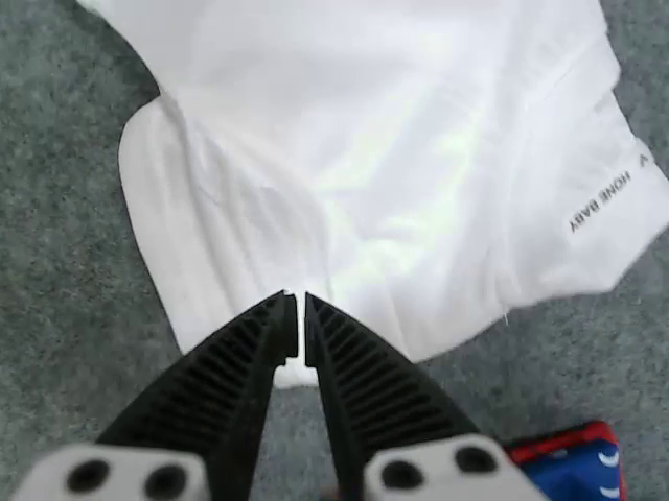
How far off is the point at column 356, row 248 from whoever took this picture? In inches, please. A rough figure will do. Spell it out. -> Eight inches
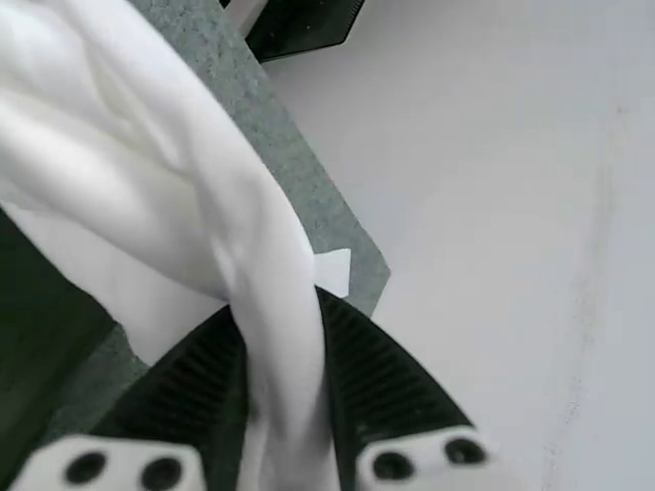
How far off is the point at column 485, row 164 from whoever took this picture? In inches, please. A rough figure will do. Spell it out. -> Twenty-five inches
